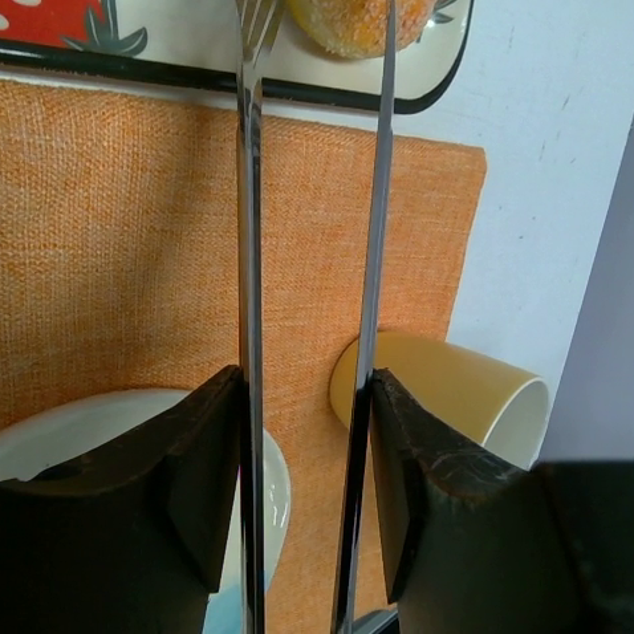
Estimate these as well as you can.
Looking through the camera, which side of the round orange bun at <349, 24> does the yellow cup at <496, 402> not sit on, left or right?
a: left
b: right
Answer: a
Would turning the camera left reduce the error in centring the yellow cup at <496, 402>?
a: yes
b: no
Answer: b
